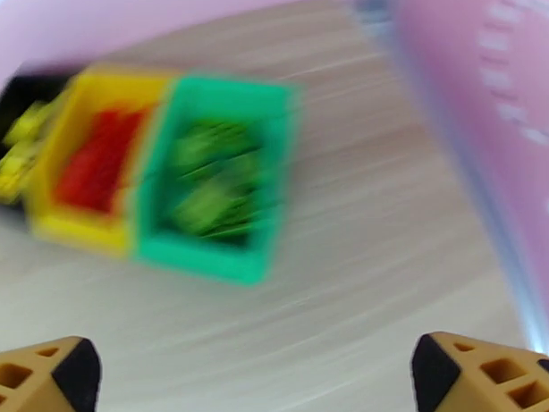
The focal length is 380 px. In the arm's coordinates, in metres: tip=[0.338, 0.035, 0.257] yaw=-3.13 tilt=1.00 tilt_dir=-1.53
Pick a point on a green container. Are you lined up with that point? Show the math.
Green container: pixel (265, 105)
Where the gripper would land if lowered vertically: (263, 370)
Offset right in the picture ≈ 0.006 m
Offset up in the picture ≈ 0.244 m
Picture right, in the arm's axes = (cos(yaw), sin(yaw)) = (cos(-3.13), sin(-3.13)) = (-1.000, -0.012)
Picture up, in the arm's axes = (-sin(yaw), cos(yaw)) = (0.012, -1.000)
Move = offset right * picture right + offset up * picture up = 0.006 * (-1.000, -0.012) + 0.244 * (0.012, -1.000) = (-0.003, -0.244) m
Target = tip + move = (0.338, 0.035) + (-0.003, -0.244) = (0.335, -0.209) m
Length of the move = sqrt((-0.003)^2 + (-0.244)^2) = 0.244 m
Lined up (within 0.02 m)? 0.244 >= 0.02, so no
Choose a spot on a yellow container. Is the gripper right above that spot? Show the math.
Yellow container: pixel (103, 87)
Where the gripper would land if lowered vertically: (263, 370)
Offset right in the picture ≈ -0.175 m
Offset up in the picture ≈ 0.281 m
Picture right, in the arm's axes = (cos(yaw), sin(yaw)) = (cos(-3.13), sin(-3.13)) = (-1.000, -0.012)
Picture up, in the arm's axes = (-sin(yaw), cos(yaw)) = (0.012, -1.000)
Move = offset right * picture right + offset up * picture up = -0.175 * (-1.000, -0.012) + 0.281 * (0.012, -1.000) = (0.178, -0.279) m
Target = tip + move = (0.338, 0.035) + (0.178, -0.279) = (0.516, -0.244) m
Length of the move = sqrt(0.178^2 + (-0.279)^2) = 0.331 m
Lined up (within 0.02 m)? 0.331 >= 0.02, so no
